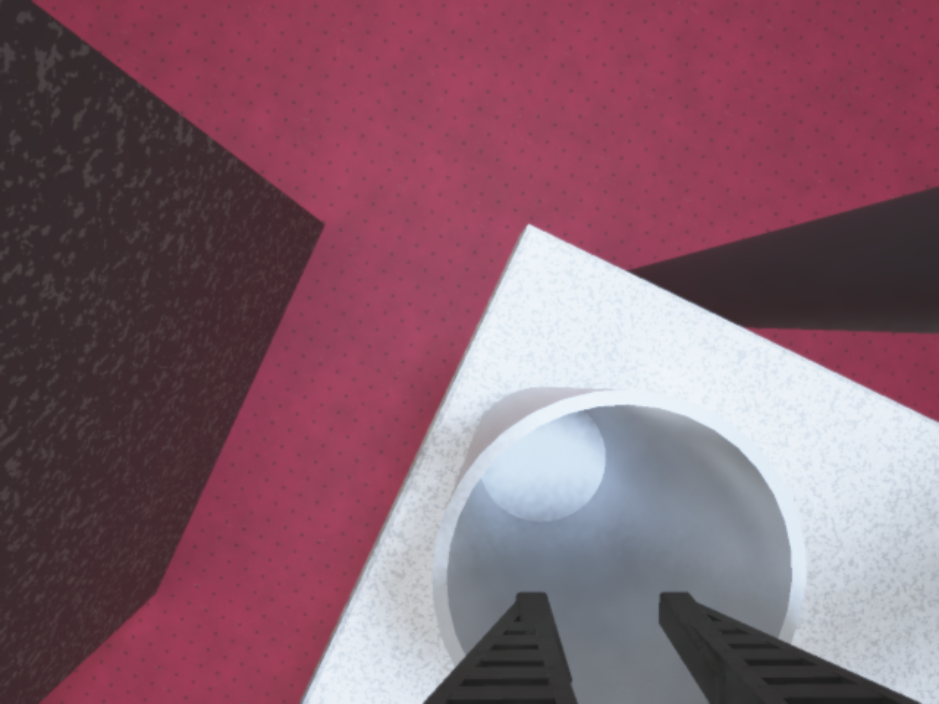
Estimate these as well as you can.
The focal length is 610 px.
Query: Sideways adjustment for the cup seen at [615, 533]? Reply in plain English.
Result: 21 millimetres to the right to line up with the cup seen at [615, 533].
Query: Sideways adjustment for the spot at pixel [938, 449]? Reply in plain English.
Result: 158 millimetres to the right to line up with the spot at pixel [938, 449].
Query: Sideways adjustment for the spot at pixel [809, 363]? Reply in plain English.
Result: 105 millimetres to the right to line up with the spot at pixel [809, 363].
